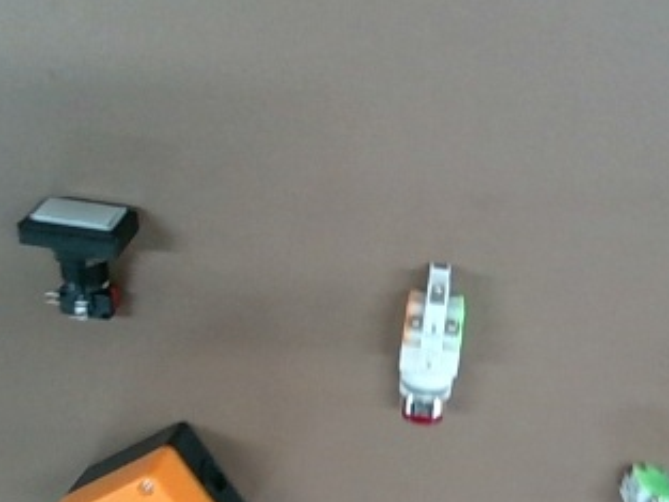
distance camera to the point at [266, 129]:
17.1 inches
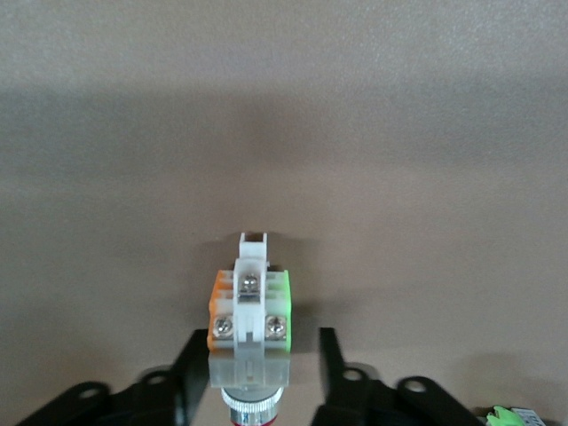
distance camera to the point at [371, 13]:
4.6 inches
